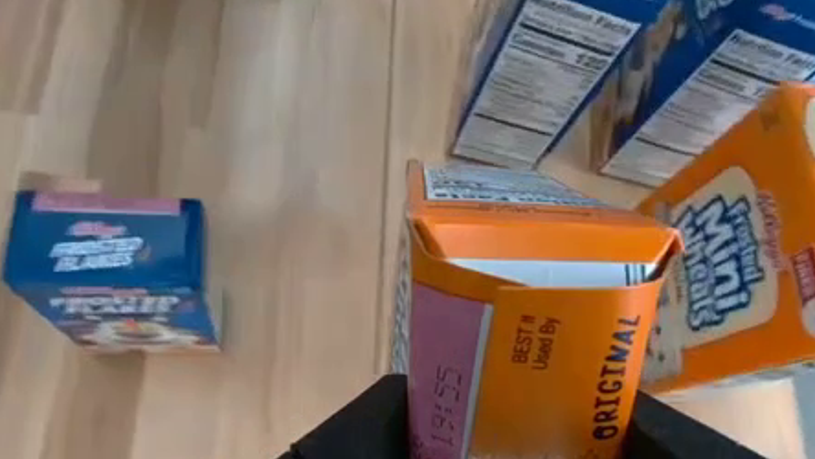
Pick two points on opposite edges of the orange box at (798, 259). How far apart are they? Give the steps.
Actual size ≈ 7.5 cm
Opposite edges: (773, 94), (814, 362)
Apparent size = sqrt((814 - 773)^2 + (362 - 94)^2) = 271 px
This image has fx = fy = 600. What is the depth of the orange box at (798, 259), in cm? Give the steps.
Depth = focal length * actual size / apparent size = 600 * 7.5 / 271 = 16.6 cm
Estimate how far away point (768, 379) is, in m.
0.183
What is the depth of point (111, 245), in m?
0.240
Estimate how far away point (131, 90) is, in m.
0.397
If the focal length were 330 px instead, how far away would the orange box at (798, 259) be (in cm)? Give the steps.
Depth = focal length * actual size / apparent size = 330 * 7.5 / 271 = 9.1 cm
